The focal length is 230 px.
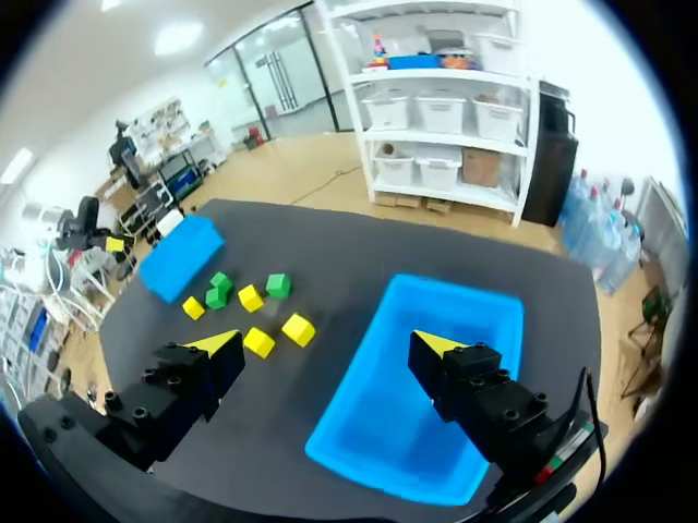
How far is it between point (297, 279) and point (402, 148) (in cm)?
128.1

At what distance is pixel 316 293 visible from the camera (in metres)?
0.375

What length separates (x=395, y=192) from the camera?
1.555m

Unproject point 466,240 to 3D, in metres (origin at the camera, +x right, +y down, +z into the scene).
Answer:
(0.236, -0.025, 0.367)

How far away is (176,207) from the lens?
271.5 cm

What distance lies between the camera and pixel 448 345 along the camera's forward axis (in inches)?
3.21

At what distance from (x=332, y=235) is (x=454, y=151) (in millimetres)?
1299

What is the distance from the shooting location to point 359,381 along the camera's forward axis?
225mm

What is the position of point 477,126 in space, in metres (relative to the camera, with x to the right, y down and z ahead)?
(0.876, -0.785, 1.059)

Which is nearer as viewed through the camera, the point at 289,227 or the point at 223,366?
the point at 223,366

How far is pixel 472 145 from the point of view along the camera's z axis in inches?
40.57

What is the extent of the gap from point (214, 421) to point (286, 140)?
3962 millimetres

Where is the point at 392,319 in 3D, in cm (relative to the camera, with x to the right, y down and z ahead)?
(7.3, 8.3, 27.9)

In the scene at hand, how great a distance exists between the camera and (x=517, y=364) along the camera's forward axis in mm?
153

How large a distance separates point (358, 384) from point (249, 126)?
4586mm

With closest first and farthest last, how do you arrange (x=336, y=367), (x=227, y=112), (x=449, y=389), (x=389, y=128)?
(x=449, y=389)
(x=336, y=367)
(x=389, y=128)
(x=227, y=112)

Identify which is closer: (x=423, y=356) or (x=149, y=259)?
(x=423, y=356)

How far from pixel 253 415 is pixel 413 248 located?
369 mm

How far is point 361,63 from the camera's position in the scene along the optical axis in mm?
1255

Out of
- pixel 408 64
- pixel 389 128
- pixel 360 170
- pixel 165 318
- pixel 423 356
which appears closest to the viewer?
pixel 423 356

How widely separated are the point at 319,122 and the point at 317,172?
1.528m

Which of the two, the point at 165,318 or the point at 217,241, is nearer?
the point at 165,318

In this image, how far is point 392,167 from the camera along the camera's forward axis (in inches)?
56.90
